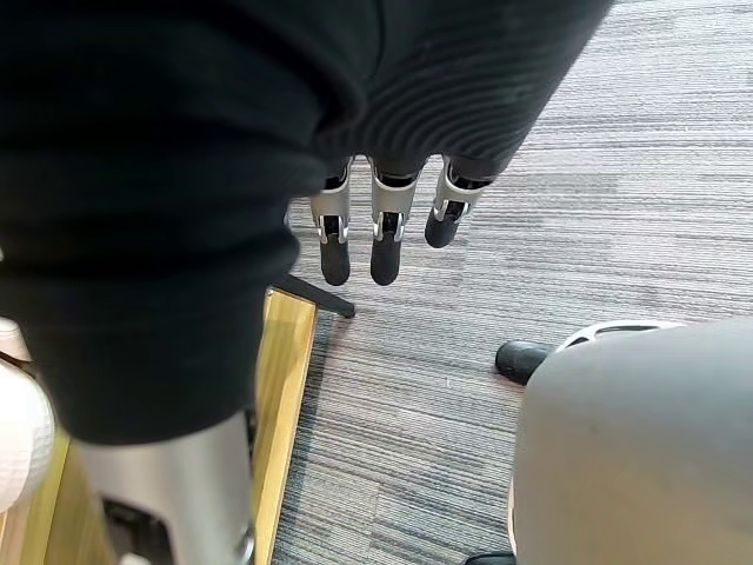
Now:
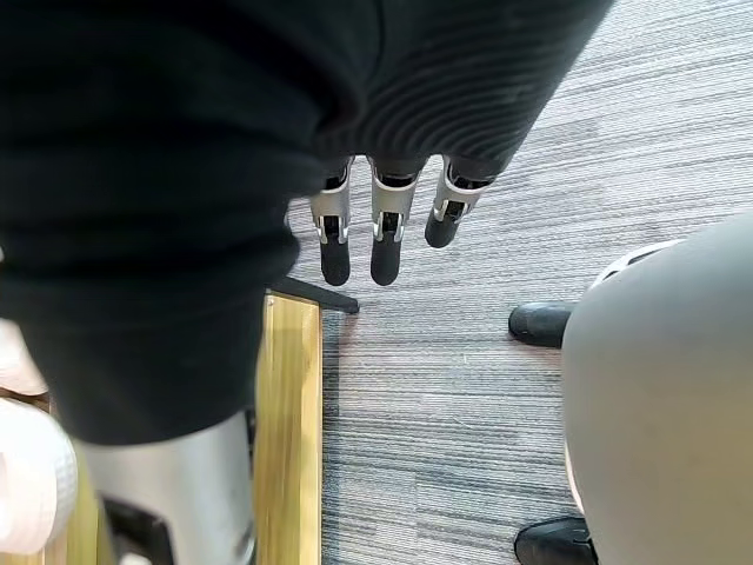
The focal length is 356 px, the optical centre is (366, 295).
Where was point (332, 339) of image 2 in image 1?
[323, 338]
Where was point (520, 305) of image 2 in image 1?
[510, 341]
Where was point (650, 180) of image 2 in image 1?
[657, 246]
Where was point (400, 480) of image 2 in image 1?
[363, 489]
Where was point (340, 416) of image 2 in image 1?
[317, 415]
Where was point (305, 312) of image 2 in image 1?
[301, 308]
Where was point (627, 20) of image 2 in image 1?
[666, 86]
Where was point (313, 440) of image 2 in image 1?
[286, 434]
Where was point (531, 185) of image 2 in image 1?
[543, 227]
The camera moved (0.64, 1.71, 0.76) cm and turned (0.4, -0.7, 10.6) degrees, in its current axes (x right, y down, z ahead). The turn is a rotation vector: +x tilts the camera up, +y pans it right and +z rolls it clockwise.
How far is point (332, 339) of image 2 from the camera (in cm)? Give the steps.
In image 1: (323, 338)
Lens distortion: small
Corrected for the turn = (323, 338) rotated by (-0.4, 0.7, -10.6) degrees = (336, 347)
Shift in y = 347 - 339 = 8 px, too small to triangulate
Depth: about 66.1 cm
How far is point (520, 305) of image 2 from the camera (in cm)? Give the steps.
In image 1: (510, 341)
Lens distortion: small
Corrected for the turn = (510, 341) rotated by (-0.4, 0.7, -10.6) degrees = (521, 316)
Shift in y = 316 - 305 = 11 px
Pixels from centre = 316 - 295 = 21 px
Depth = (focal length * move down - pixels from centre * move ahead) / shift = (356 * 1.71 - 21 * 0.76) / 11 = (608.76 - 15.96) / 11 = 592.8 / 11 = 53.9 cm
